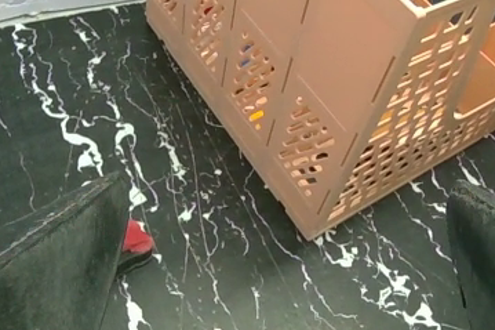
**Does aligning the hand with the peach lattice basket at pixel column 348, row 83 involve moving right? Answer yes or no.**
Yes

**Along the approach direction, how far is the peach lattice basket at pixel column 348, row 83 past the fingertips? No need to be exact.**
0.17 meters

